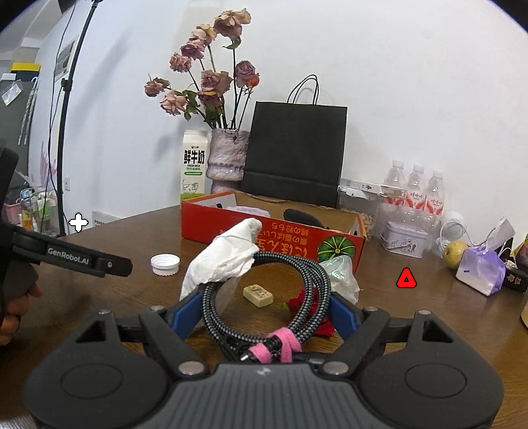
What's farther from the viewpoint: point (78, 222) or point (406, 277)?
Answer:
Point (78, 222)
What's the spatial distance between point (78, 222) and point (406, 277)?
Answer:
1676 mm
